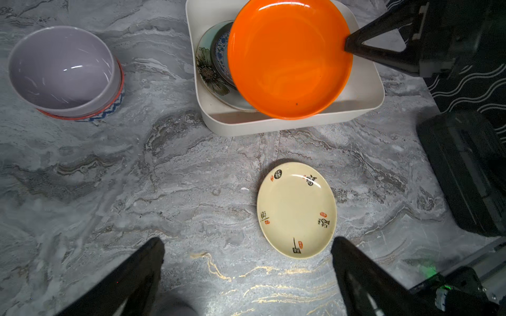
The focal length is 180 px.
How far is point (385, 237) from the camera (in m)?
0.352
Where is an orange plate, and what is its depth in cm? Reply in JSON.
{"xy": [290, 63], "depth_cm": 24.6}
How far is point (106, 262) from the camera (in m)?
0.249
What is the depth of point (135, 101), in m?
0.319
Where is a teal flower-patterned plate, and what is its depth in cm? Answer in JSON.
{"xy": [217, 84], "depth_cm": 33.8}
